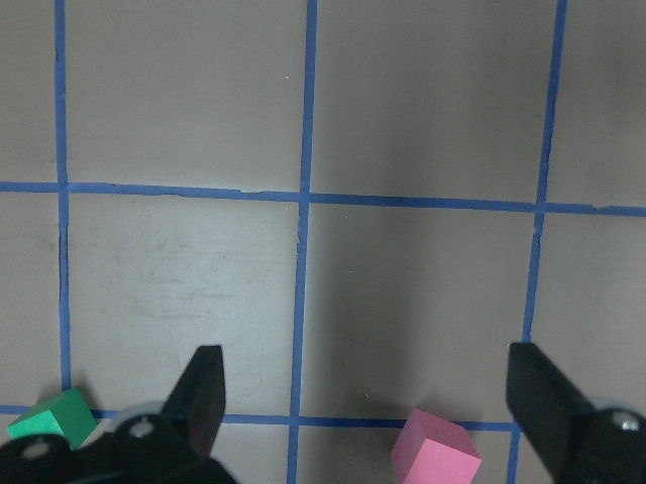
Tell me if the surface at (30,47) is beyond 10 in from the camera.
Answer: Yes
In this picture, how far from the camera is the surface at (451,196)?
Answer: Roughly 18.8 in from the viewpoint.
The surface at (477,193) is less than 8.8 in from camera, true?
Answer: No
Depth of the surface at (63,83) from the viewer?
Answer: Estimated at 17.9 in.
distance camera the surface at (626,92)
Answer: The surface at (626,92) sits about 18.4 in away.
What's the distance between the surface at (451,196) and the surface at (477,193)?
Answer: It comes to 1.1 in.
What is the distance between the camera and the surface at (479,223)?
Answer: 18.9 in.
What depth would a depth sensor at the camera report for the surface at (251,329)?
Answer: Roughly 19.3 in.
